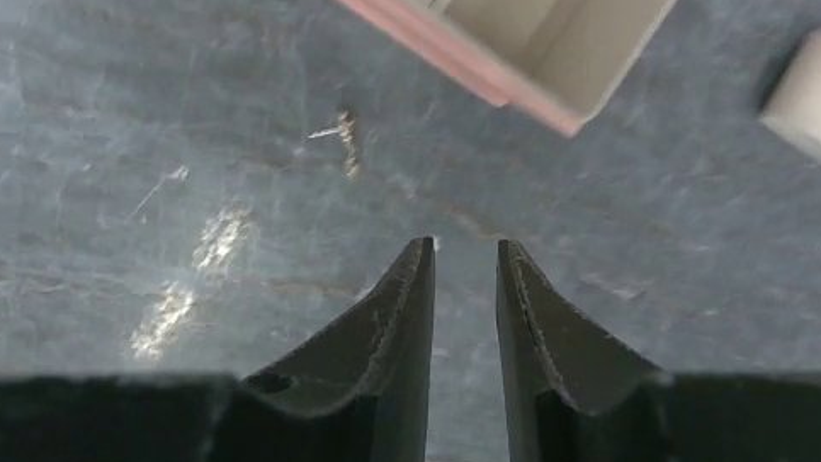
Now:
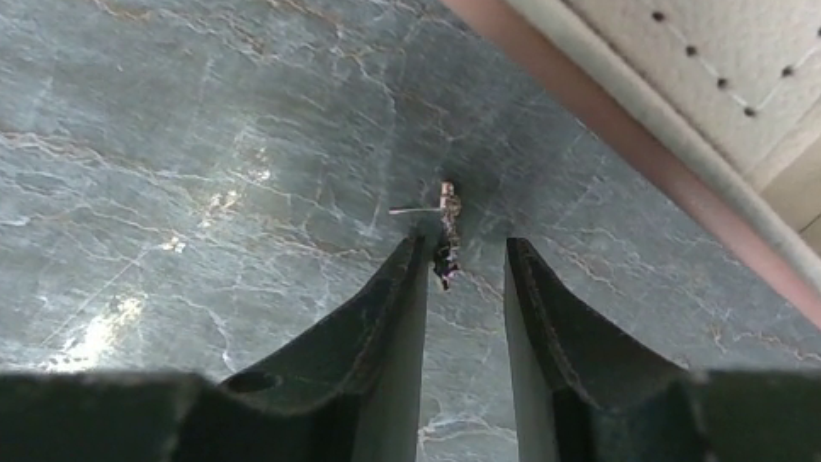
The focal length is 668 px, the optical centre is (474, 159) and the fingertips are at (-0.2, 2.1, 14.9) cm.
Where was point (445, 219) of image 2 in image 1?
[344, 137]
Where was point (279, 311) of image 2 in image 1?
[250, 215]
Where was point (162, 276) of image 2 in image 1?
[173, 196]
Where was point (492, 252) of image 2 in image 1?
[379, 157]
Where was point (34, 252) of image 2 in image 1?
[94, 188]
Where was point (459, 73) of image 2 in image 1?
[337, 45]
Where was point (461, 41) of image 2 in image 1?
[335, 26]
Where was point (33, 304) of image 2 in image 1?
[94, 225]
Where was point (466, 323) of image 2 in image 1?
[372, 210]
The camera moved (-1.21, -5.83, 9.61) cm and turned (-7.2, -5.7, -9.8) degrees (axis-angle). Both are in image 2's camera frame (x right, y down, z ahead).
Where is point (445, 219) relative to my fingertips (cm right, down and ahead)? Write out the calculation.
In image 1: (344, 137)
Lens distortion: small
With the camera's turn undone = (344, 137) rotated by (7.2, 5.7, 9.8) degrees = (423, 37)
Disparity in y = 37 − 219 = -182 px
Pixels from centre = 37 − 159 = -122 px
Depth = (focal length × move down − pixels from centre × move ahead) / disparity = (668 × (-5.83) − (-122) × 9.61) / (-182) = (-3894.44 − (-1172.42)) / (-182) = -2722.02 / (-182) = 15.0 cm
Right of the camera = (x − centre x) × depth / focal length = (445 − 474) × 15.0 / 668 = -0.7 cm
Down from the camera = (y − centre y) × depth / focal length = (219 − 159) × 15.0 / 668 = 1.3 cm
From the fingertips = (right, down, depth) − fingertips = (-0.7, 1.3, 15.0) − (-0.2, 2.1, 14.9) = (-0.5, -0.8, 0.1) cm
Would closing now pinch that exact spot? maybe
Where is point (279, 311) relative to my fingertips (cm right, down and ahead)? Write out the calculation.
In image 1: (250, 215)
Lens distortion: small
With the camera's turn undone = (250, 215) rotated by (7.2, 5.7, 9.8) degrees = (322, 99)
Disparity in y = 99 − 311 = -212 px
Pixels from centre = 99 − 159 = -60 px
Depth = (focal length × move down − pixels from centre × move ahead) / disparity = (668 × (-5.83) − (-60) × 9.61) / (-212) = (-3894.44 − (-576.6)) / (-212) = -3317.84 / (-212) = 15.7 cm
Right of the camera = (x − centre x) × depth / focal length = (279 − 474) × 15.7 / 668 = -4.6 cm
Down from the camera = (y − centre y) × depth / focal length = (311 − 159) × 15.7 / 668 = 3.6 cm
From the fingertips = (right, down, depth) − fingertips = (-4.6, 3.6, 15.7) − (-0.2, 2.1, 14.9) = (-4.4, 1.5, 0.8) cm
Would closing now pinch that exact spot? maybe
